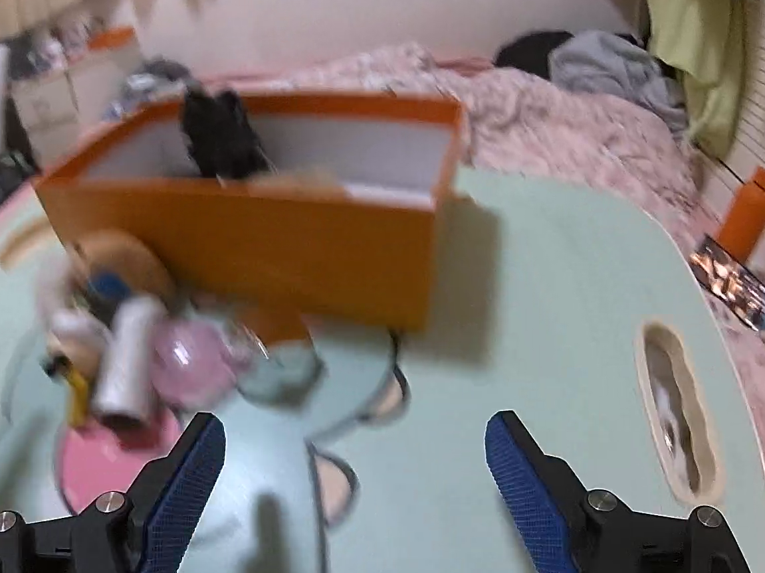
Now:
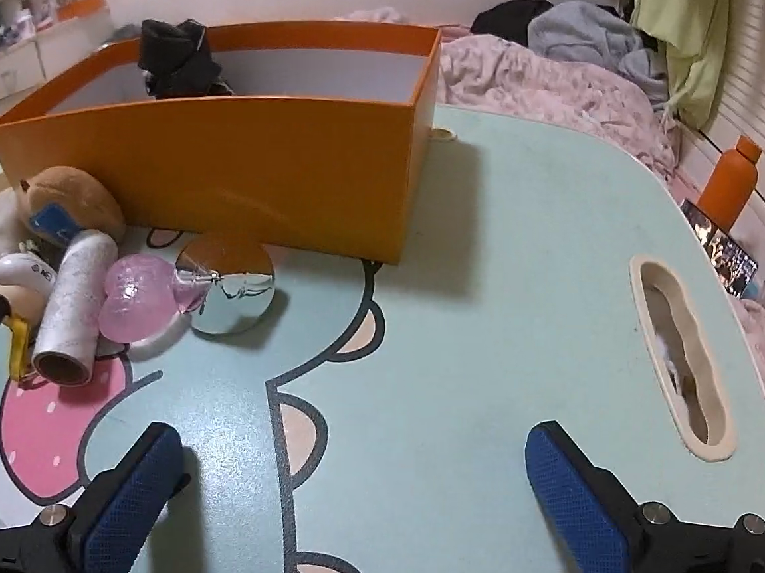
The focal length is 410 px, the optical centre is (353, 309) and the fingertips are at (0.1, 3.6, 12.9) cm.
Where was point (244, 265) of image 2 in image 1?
[285, 336]
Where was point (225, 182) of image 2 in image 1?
[268, 261]
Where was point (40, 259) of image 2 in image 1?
[95, 318]
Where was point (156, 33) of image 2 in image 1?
[198, 105]
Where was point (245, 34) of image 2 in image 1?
[281, 103]
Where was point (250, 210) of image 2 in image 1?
[288, 283]
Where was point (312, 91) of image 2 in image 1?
[345, 173]
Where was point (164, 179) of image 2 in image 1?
[211, 252]
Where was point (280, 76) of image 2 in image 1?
[314, 144]
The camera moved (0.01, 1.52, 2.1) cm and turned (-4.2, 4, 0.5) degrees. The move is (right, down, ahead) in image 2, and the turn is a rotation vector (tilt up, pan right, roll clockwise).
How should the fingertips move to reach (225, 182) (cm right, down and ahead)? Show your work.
Match in image 1: (268, 261)
Lens distortion: too large to triangulate
Depth by eye ≈ 14.9 cm
Right of the camera ≈ -5.0 cm
Down from the camera ≈ -4.9 cm
From the fingertips = (right, down, depth) - fingertips = (-5.0, -4.9, 14.9) - (0.1, 3.6, 12.9) = (-5.1, -8.5, 2.0) cm
If I closed now, would that point be between the fingertips? no
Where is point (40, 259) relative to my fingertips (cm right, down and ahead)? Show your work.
Match in image 1: (95, 318)
Lens distortion: too large to triangulate
Depth by eye ≈ 14.2 cm
Right of the camera ≈ -13.9 cm
Down from the camera ≈ -2.2 cm
From the fingertips = (right, down, depth) - fingertips = (-13.9, -2.2, 14.2) - (0.1, 3.6, 12.9) = (-14.0, -5.8, 1.3) cm
If I closed now, would that point be between the fingertips? no
